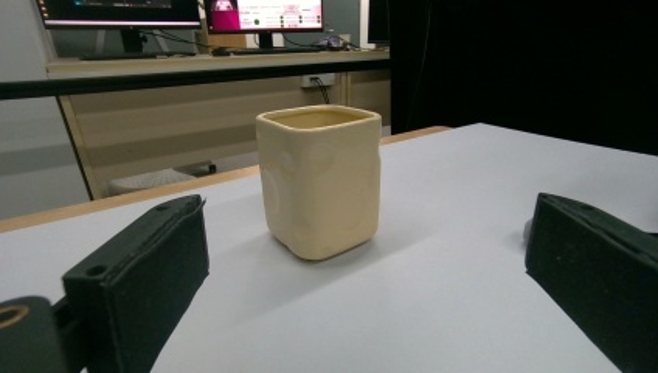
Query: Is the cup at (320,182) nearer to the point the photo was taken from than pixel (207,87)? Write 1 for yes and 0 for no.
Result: 1
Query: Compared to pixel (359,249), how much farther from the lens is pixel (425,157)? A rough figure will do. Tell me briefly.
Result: Compared with pixel (359,249), pixel (425,157) is farther from the lens by 9 inches.
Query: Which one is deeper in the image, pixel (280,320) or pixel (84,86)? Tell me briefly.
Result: Of pixel (84,86) and pixel (280,320), the one farther from the camera is pixel (84,86).
